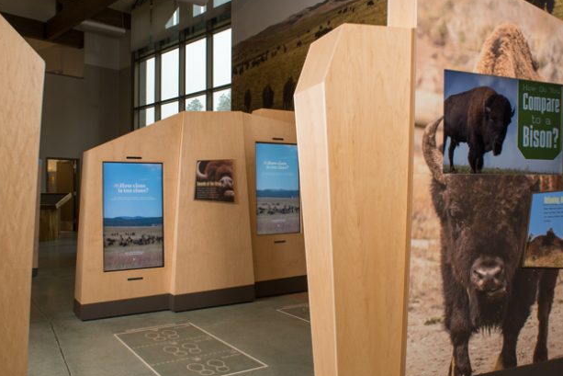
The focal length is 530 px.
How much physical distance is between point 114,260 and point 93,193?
2.49 ft

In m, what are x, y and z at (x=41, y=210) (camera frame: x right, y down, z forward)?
(-5.92, 0.56, 13.32)

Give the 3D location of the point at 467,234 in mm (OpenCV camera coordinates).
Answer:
(1153, 289, 3255)

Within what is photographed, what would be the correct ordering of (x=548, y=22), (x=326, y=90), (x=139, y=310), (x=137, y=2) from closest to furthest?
(x=326, y=90) < (x=548, y=22) < (x=139, y=310) < (x=137, y=2)

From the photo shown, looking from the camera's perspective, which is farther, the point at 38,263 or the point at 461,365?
the point at 38,263

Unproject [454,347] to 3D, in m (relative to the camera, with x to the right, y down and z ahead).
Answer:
(1.05, 0.96, 3.21)

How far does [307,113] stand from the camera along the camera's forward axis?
3.12m

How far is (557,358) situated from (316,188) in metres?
2.11

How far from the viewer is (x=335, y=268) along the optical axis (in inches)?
117

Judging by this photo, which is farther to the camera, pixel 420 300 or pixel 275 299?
pixel 275 299

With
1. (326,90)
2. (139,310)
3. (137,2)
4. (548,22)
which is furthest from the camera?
(137,2)

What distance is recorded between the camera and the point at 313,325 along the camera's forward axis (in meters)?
3.28

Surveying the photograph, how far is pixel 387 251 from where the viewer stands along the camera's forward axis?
3.09 metres

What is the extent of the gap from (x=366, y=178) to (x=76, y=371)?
275cm

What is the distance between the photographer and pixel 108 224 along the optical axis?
5779 mm

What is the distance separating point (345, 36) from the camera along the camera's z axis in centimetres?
296

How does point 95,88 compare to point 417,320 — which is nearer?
point 417,320

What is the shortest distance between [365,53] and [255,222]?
4.17m

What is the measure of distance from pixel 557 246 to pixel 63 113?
17008 millimetres

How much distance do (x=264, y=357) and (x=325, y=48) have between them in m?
2.62

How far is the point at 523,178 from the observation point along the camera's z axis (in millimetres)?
3458

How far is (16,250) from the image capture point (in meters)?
1.85

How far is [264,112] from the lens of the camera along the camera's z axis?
7.45 m
